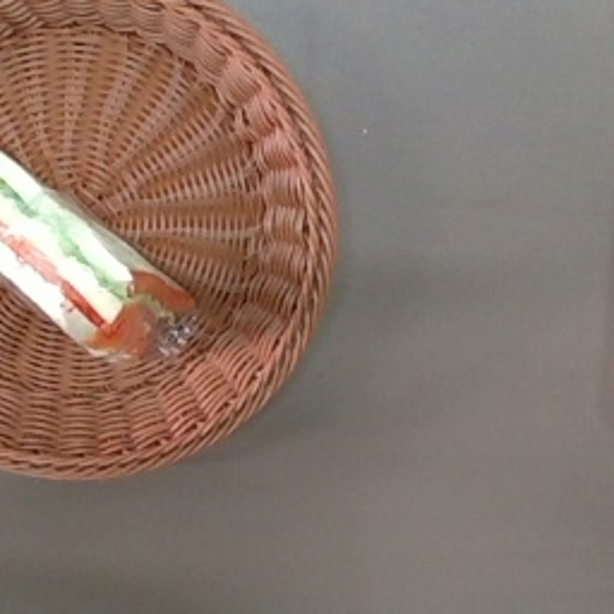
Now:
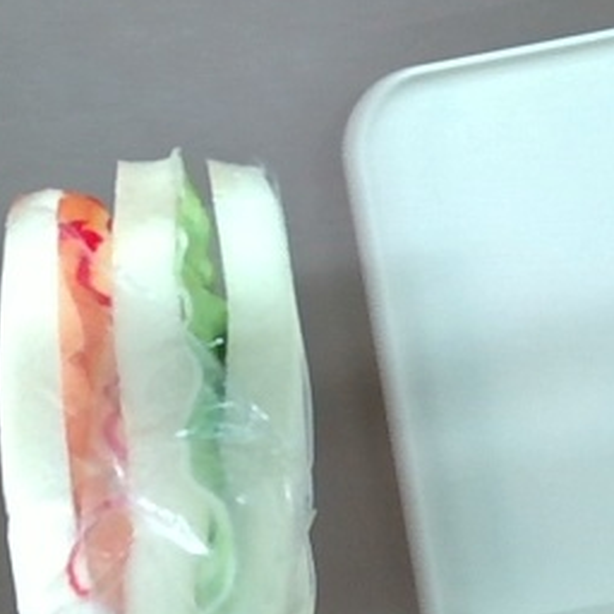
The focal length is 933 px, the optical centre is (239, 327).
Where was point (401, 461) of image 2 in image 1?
out of view
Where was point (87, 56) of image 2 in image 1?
out of view
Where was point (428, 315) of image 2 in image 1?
out of view
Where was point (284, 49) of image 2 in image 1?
out of view
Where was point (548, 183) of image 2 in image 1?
out of view
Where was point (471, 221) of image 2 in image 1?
out of view
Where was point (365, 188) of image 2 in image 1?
out of view
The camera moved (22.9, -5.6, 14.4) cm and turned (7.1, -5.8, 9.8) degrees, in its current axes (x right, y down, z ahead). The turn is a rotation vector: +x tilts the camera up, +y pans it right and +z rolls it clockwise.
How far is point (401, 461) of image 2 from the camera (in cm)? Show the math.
In image 1: out of view, so can't triangulate
Estimated depth ≈ 40.4 cm
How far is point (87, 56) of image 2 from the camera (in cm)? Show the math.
In image 1: out of view, so can't triangulate
Estimated depth ≈ 38.8 cm
